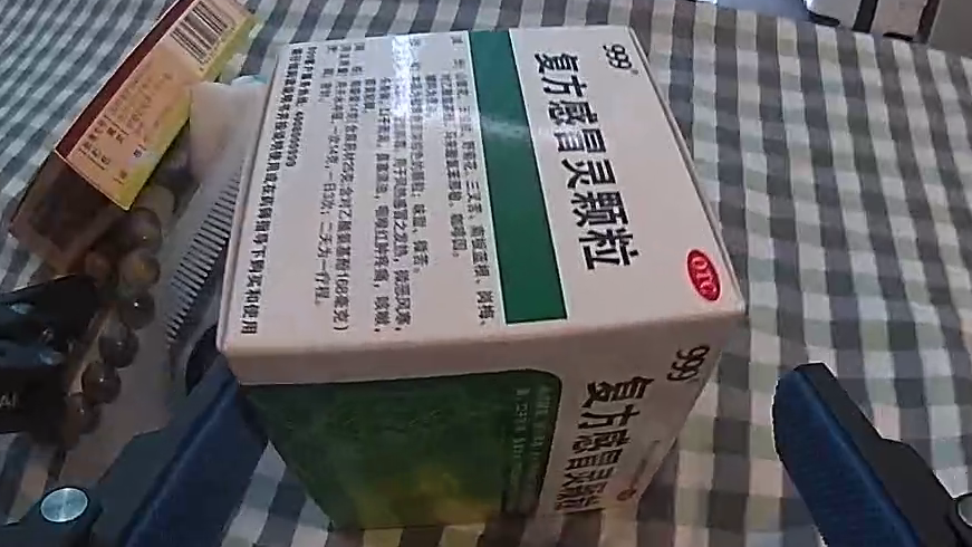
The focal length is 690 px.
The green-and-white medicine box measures 2.9 inches across.
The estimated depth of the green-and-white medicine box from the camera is 4.2 inches.
